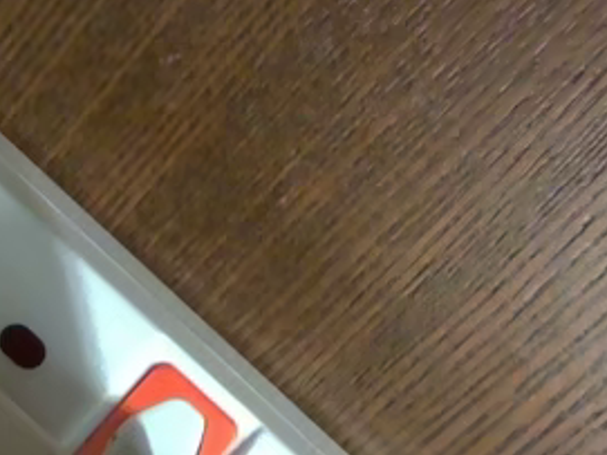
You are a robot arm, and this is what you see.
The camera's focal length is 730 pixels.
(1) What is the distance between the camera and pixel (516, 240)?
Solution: 0.122 metres
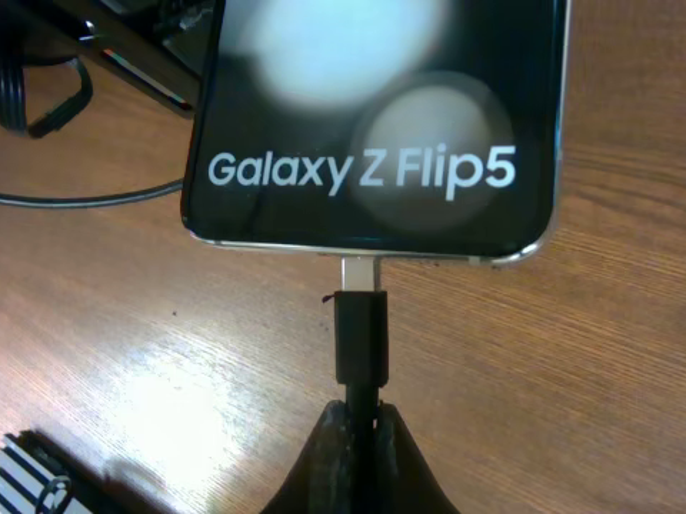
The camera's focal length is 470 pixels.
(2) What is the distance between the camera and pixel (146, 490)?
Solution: 0.382 metres
